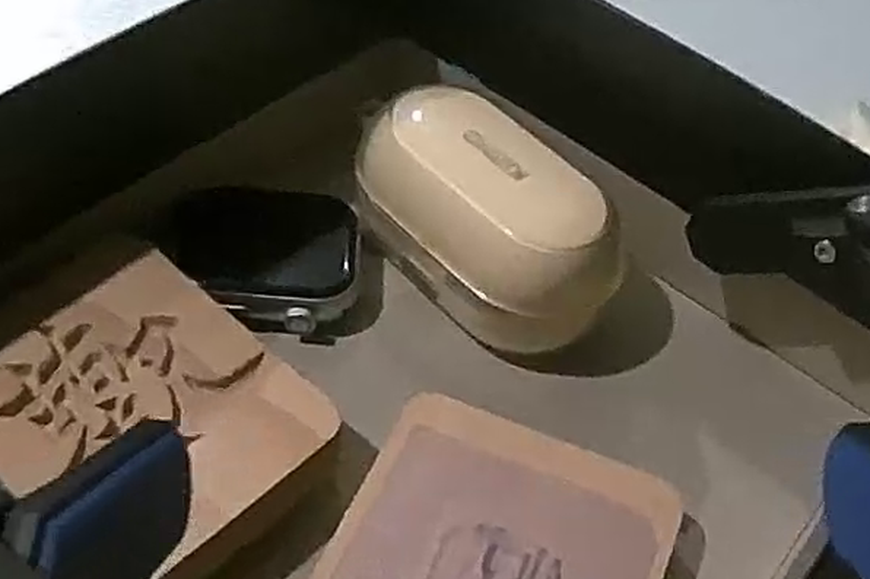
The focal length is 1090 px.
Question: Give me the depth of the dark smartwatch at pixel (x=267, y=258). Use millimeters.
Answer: The depth is 254 millimeters.

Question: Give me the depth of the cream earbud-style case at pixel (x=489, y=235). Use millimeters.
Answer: The depth is 241 millimeters.

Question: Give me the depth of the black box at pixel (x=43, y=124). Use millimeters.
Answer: The depth is 215 millimeters.

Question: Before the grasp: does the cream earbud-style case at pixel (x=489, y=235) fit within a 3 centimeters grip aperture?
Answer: no

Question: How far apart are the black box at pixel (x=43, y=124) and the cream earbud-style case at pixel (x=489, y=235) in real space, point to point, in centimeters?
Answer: Close to 10.0 centimeters.

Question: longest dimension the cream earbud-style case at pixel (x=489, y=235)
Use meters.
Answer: 0.073 meters or so.

